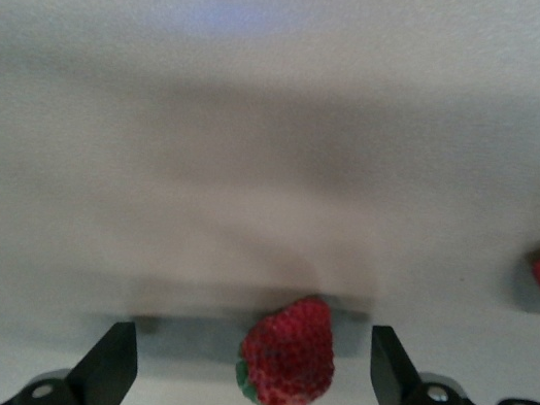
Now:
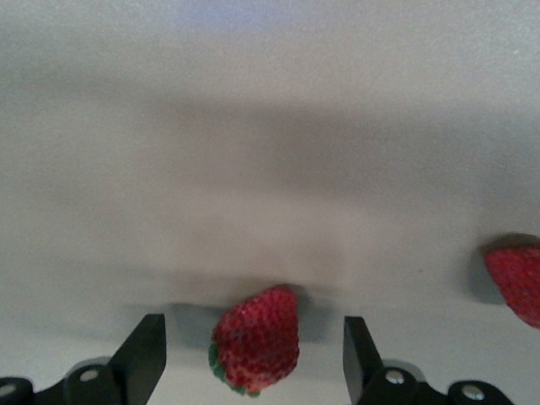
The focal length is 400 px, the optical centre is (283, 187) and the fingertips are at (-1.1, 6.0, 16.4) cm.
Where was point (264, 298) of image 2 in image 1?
[296, 311]
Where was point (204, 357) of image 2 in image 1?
[227, 373]
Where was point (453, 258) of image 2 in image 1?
[498, 265]
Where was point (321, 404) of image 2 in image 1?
out of view
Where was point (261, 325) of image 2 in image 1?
[296, 342]
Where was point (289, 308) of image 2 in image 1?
[323, 322]
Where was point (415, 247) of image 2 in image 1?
[458, 255]
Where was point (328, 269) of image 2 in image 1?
[362, 278]
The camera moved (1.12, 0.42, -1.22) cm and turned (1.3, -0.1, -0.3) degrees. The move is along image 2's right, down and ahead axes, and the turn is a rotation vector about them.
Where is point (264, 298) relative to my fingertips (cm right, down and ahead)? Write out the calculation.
Same point in image 1: (296, 311)
Lens distortion: small
Without the rotation = (296, 311) rotated by (-1.3, 0.1, 0.3) degrees = (296, 321)
Shift in x = 296 − 264 = 32 px
Pixels from centre = 296 − 283 = 13 px
Depth = (focal length × move right − pixels from centre × move ahead) / shift = (400 × 1.12 − 13 × (-1.22)) / 32 = (448 − (-15.86)) / 32 = 463.86 / 32 = 14.5 cm
Right of the camera = (x − centre x) × depth / focal length = (264 − 283) × 14.5 / 400 = -0.7 cm
Down from the camera = (y − centre y) × depth / focal length = (298 − 187) × 14.5 / 400 = 4.0 cm
Offset = (right, down, depth) − fingertips = (-0.7, 4.0, 14.5) − (-1.1, 6.0, 16.4) = (0.4, -2.0, -1.9) cm
Would the fingertips close on that exact spot? no
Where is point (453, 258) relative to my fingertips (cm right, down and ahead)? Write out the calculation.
Same point in image 1: (498, 265)
Lens distortion: small
Without the rotation = (498, 265) rotated by (-1.3, 0.1, 0.3) degrees = (499, 276)
Shift in x = 499 − 453 = 46 px
Pixels from centre = 499 − 283 = 216 px
Depth = (focal length × move right − pixels from centre × move ahead) / shift = (400 × 1.12 − 216 × (-1.22)) / 46 = (448 − (-263.52)) / 46 = 711.52 / 46 = 15.5 cm
Right of the camera = (x − centre x) × depth / focal length = (453 − 283) × 15.5 / 400 = 6.6 cm
Down from the camera = (y − centre y) × depth / focal length = (258 − 187) × 15.5 / 400 = 2.8 cm
Offset = (right, down, depth) − fingertips = (6.6, 2.8, 15.5) − (-1.1, 6.0, 16.4) = (7.7, -3.2, -0.9) cm
Would the fingertips close on that exact spot? no
